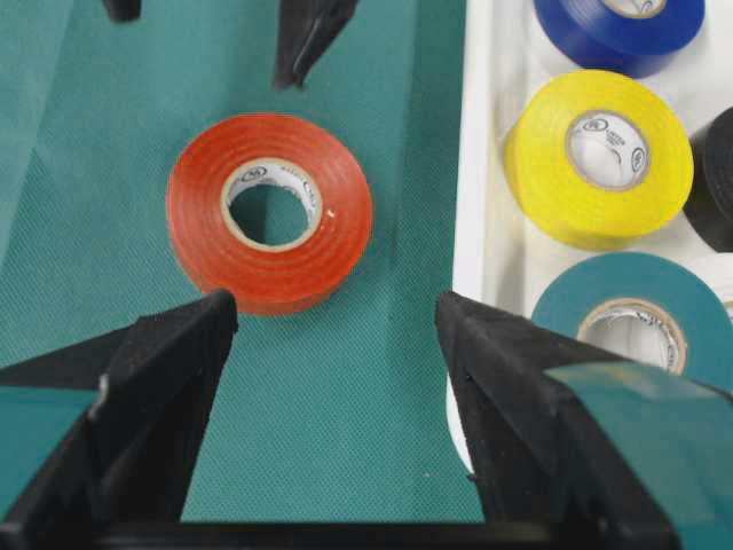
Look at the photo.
viewer distance to the spot at pixel (725,409): 8.5 cm
sensor-to-spot at pixel (473,295) distance: 24.6 cm
viewer distance to the spot at pixel (214,238): 26.1 cm
the spot at pixel (335,424) distance to camera: 26.7 cm
farther from viewpoint the spot at pixel (485,375) vs the spot at pixel (670,405): the spot at pixel (485,375)
the spot at pixel (150,158) depth estimate: 28.4 cm
distance from the spot at pixel (485,375) to the spot at pixel (214,238): 16.1 cm
